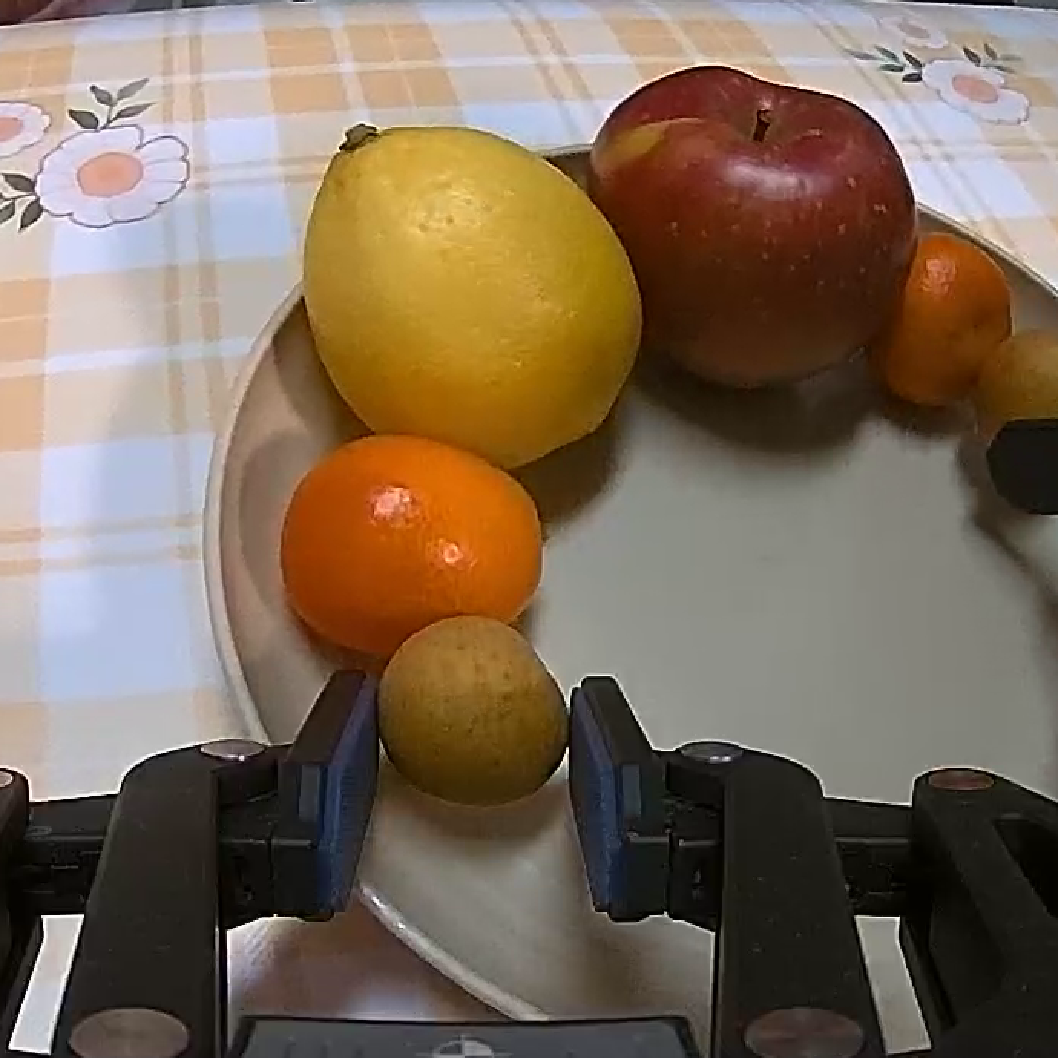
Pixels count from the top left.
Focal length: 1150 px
Depth estimate for the round beige ceramic plate located at (799, 571), please. Give it in mm.
209 millimetres
Do you know how wide the lemon located at (468, 287) is? Give it in mm.
59 millimetres
Range to the lemon located at (468, 287)? Give it in mm.
180 millimetres
Measure the apple located at (758, 204) to the round beige ceramic plate located at (799, 571), straight line. Give it in mm.
69 millimetres
